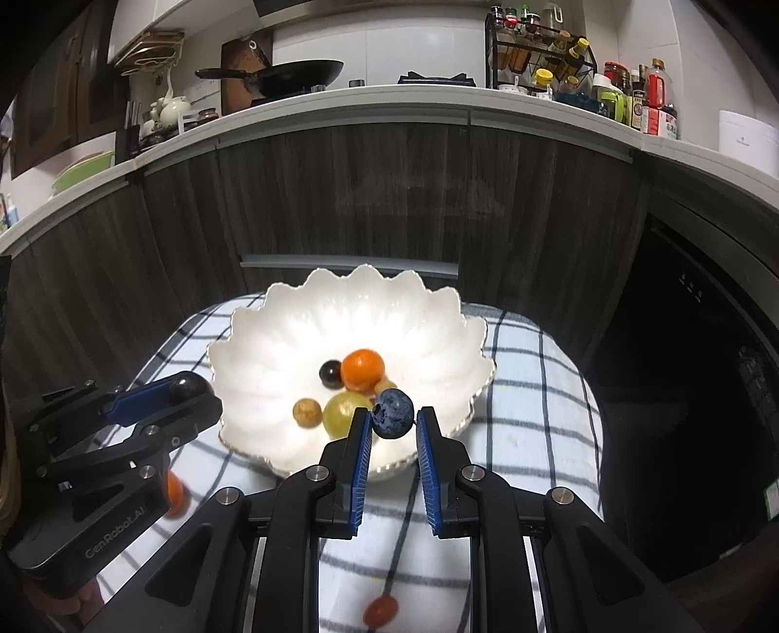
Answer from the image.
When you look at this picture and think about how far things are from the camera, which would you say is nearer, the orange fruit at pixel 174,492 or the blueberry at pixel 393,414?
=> The blueberry
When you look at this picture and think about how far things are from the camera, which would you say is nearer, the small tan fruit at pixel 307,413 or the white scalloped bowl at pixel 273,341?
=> The small tan fruit
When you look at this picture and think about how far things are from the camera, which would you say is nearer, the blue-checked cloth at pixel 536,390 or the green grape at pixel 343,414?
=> The green grape
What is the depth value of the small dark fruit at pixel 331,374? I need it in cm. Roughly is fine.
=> Roughly 30 cm
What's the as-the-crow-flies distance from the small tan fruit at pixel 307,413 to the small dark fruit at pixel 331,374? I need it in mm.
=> Roughly 52 mm
